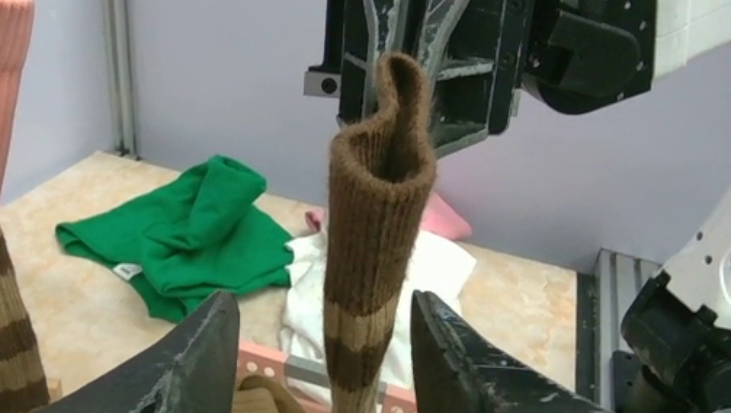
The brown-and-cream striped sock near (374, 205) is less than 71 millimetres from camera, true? no
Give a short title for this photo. Robot handling a striped sock
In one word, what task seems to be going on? Sorting
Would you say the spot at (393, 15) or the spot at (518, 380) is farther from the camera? the spot at (393, 15)
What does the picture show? A brown knitted sock with cream stripes hangs upright near black robot grippers, with green, white and pink cloths on a table behind it.
